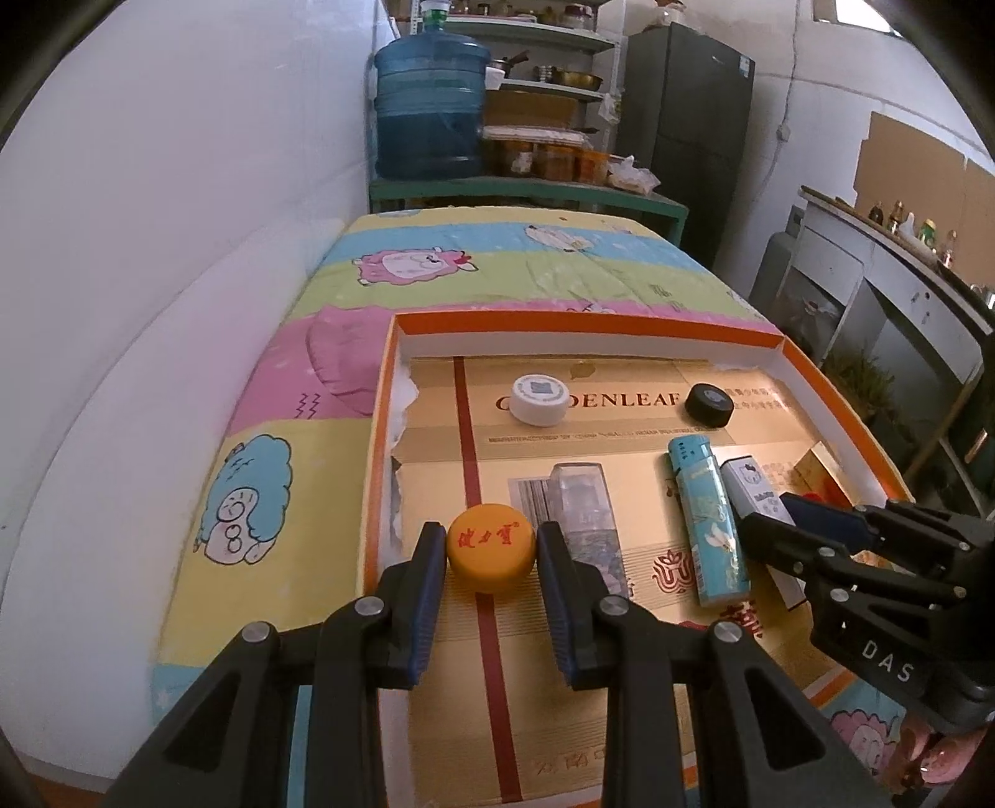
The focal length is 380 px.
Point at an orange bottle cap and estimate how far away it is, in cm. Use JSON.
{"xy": [490, 554], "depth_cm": 12.1}
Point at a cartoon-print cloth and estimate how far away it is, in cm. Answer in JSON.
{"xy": [472, 261], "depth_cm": 35.0}
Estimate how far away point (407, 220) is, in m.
0.478
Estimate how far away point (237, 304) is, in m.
0.204
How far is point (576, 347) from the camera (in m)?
0.230
